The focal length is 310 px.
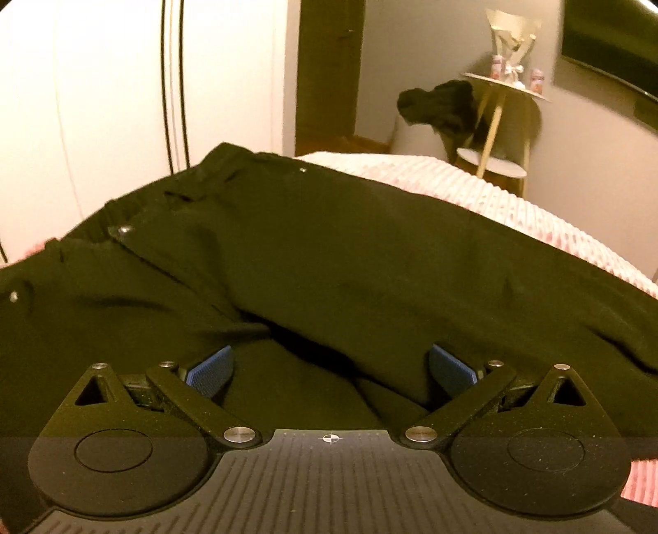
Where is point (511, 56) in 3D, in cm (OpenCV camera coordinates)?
(85.5, -104.0, 100.5)

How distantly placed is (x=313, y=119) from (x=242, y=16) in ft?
6.556

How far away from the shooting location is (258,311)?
16.1 cm

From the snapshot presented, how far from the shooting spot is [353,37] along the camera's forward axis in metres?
2.009

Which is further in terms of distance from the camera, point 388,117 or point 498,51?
point 388,117

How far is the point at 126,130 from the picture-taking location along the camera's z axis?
80.6cm

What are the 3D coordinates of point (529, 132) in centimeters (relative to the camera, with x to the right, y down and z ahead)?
(112.4, -80.7, 135.4)

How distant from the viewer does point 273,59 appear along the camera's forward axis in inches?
40.09

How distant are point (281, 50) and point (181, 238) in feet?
3.937

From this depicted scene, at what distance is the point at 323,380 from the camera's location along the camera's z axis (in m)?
0.147

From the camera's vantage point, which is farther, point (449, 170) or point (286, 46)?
point (286, 46)

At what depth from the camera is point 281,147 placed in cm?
127.9

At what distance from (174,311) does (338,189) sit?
0.187 m

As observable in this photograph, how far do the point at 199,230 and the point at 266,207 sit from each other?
0.060 metres

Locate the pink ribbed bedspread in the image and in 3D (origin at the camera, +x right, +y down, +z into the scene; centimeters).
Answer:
(473, 193), at (20.4, -11.7, 40.1)

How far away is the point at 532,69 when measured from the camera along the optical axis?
41.00 inches

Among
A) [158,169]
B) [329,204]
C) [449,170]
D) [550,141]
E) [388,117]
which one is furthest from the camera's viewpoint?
[388,117]

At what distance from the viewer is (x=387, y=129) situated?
220.1 centimetres
